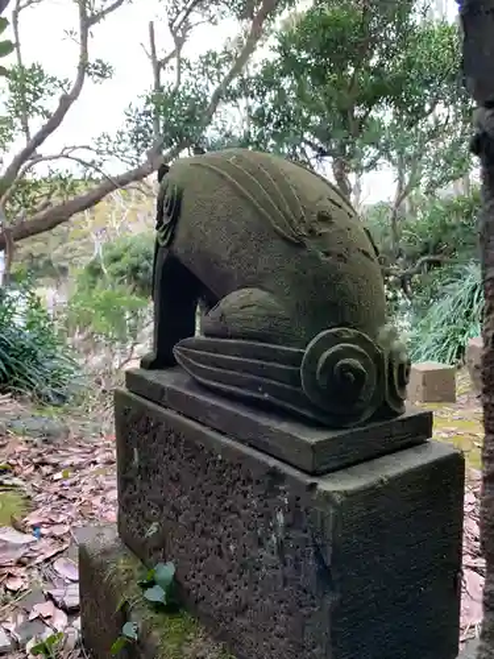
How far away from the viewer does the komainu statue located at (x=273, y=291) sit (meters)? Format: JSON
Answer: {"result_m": 1.84}
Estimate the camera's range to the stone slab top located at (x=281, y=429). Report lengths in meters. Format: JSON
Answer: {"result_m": 1.77}
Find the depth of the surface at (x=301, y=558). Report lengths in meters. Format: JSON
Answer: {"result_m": 1.73}
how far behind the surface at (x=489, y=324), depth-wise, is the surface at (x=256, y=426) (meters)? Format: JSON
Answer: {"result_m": 0.43}
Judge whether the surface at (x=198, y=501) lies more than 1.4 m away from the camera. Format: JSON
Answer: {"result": true}
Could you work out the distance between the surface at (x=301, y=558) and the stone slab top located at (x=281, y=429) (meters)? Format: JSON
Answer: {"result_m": 0.23}
